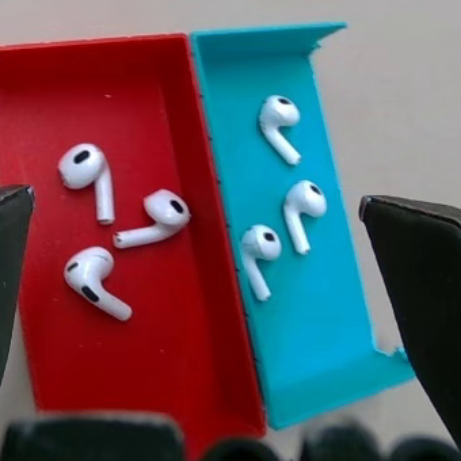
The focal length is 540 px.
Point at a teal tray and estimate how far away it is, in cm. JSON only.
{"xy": [320, 324], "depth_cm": 22.6}
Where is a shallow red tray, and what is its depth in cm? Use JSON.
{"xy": [144, 364], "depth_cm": 20.1}
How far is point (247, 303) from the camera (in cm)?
18.8
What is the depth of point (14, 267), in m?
0.093
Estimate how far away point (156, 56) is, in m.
0.207
